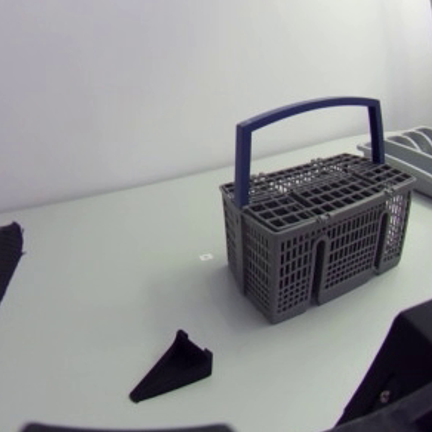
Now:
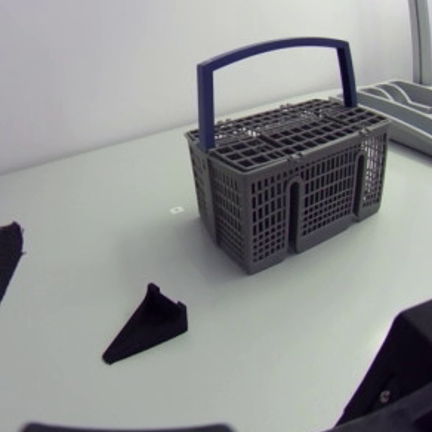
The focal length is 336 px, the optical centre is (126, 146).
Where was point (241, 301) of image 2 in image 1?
[263, 349]
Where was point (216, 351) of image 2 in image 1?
[237, 395]
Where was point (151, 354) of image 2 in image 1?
[176, 395]
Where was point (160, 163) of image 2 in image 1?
[191, 207]
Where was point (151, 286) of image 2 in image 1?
[180, 332]
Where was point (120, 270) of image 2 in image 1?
[150, 313]
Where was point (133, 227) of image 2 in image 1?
[164, 271]
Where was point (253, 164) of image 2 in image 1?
[284, 225]
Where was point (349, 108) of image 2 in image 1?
[377, 165]
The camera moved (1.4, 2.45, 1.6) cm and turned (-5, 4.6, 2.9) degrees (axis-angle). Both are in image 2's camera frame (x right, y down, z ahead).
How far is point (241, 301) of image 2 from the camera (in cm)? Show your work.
In image 1: (263, 349)
Lens distortion: too large to triangulate
Depth ≈ 28.1 cm
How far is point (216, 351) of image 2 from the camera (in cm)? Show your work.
In image 1: (237, 395)
Lens distortion: too large to triangulate
Depth ≈ 23.5 cm
